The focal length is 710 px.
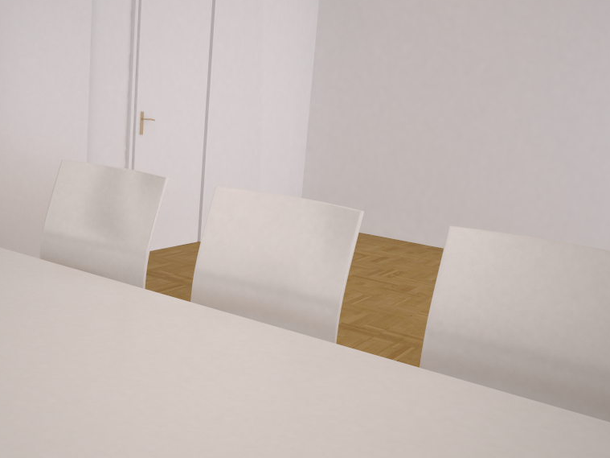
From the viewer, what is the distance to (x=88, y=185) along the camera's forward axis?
233 centimetres

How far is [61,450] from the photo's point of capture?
91 cm

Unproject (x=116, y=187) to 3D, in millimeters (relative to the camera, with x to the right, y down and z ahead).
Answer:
(-611, -133, 2279)

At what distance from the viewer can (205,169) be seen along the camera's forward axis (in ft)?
18.4

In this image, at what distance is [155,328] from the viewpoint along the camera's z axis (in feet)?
4.63

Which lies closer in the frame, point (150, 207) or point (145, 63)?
point (150, 207)

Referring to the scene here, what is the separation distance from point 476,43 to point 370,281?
7.85ft

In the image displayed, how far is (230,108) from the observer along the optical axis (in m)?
5.80

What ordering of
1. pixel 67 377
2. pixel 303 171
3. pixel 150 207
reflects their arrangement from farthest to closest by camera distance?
pixel 303 171, pixel 150 207, pixel 67 377

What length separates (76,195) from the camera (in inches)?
91.9

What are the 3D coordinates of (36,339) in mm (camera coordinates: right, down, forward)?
(-494, 203, 1289)

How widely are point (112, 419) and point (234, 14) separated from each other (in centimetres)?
505

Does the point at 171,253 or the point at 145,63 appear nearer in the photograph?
the point at 145,63

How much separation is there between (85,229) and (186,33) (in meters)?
3.21

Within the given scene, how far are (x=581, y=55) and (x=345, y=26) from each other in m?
2.09

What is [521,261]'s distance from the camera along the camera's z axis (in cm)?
165

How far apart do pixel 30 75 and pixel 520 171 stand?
3.89 meters

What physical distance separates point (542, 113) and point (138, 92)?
3185 millimetres

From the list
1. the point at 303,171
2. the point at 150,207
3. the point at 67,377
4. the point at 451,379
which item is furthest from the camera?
the point at 303,171

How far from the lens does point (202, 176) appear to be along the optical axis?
18.4 feet

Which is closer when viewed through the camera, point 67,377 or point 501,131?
point 67,377

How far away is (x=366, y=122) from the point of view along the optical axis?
6.59 meters

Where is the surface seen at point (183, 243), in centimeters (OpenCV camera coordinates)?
(-95, 11, 554)
